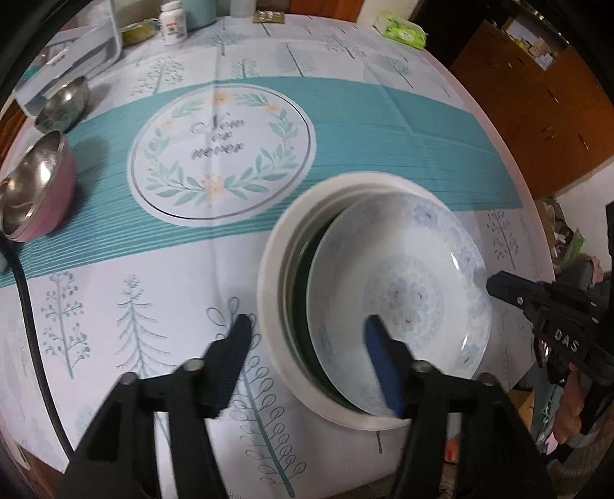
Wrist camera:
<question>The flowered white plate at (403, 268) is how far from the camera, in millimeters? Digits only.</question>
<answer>188</answer>
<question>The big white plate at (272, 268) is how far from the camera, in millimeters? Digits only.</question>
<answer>164</answer>
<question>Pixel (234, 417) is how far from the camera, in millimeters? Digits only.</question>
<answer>147</answer>
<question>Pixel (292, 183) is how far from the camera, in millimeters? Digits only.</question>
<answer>207</answer>
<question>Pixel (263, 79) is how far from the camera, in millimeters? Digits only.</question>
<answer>244</answer>
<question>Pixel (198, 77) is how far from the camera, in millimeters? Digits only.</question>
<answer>229</answer>
